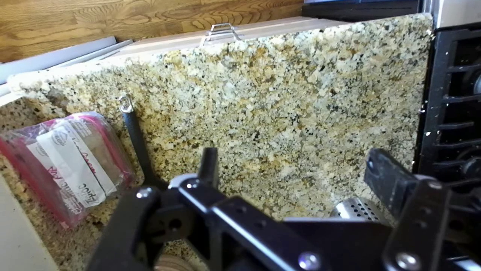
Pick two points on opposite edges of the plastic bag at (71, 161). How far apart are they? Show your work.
Real size ~ 17.1 cm
Opposite edges: (43, 122), (101, 201)
Size in pixels = sqrt((101 - 43)**2 + (201 - 122)**2) = 98 px
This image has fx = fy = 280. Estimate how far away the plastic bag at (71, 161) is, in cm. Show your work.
Depth = focal length * real size / size in pixels = 280 * 17.1 / 98 = 48.9 cm
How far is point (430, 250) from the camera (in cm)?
7.3
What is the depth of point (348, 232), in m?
0.091
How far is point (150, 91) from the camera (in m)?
0.510
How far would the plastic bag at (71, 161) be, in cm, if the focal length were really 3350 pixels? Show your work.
Depth = focal length * real size / size in pixels = 3350 * 17.1 / 98 = 584.5 cm
